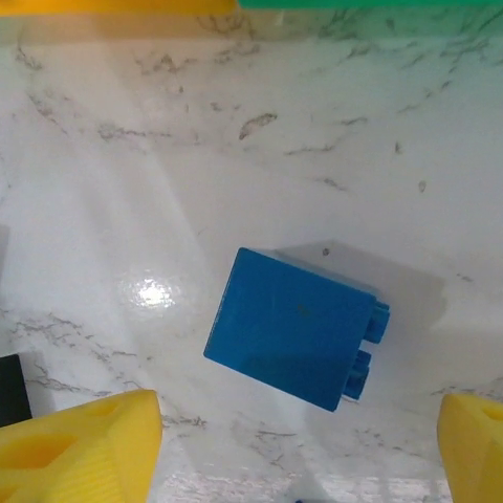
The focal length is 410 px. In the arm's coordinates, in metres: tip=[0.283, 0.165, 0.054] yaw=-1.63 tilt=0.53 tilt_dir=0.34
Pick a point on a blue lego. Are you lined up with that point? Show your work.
Blue lego: at (291, 325)
Where the gripper would land: (310, 398)
Offset right in the image ≈ -0.005 m
Offset up in the image ≈ 0.018 m
Image right, in the arm's axes = (cos(yaw), sin(yaw)) = (cos(-1.63), sin(-1.63)) = (-0.059, -0.998)
Image up, in the arm's axes = (-sin(yaw), cos(yaw)) = (0.998, -0.059)
Move = offset right * image right + offset up * image up = -0.005 * (-0.059, -0.998) + 0.018 * (0.998, -0.059) = (0.018, 0.004) m
New position = tip + move = (0.283, 0.165) + (0.018, 0.004) = (0.301, 0.169) m
Length of the move = sqrt(0.018^2 + 0.004^2) = 0.018 m
Lined up (within 0.02 m)? 0.018 < 0.02, so yes
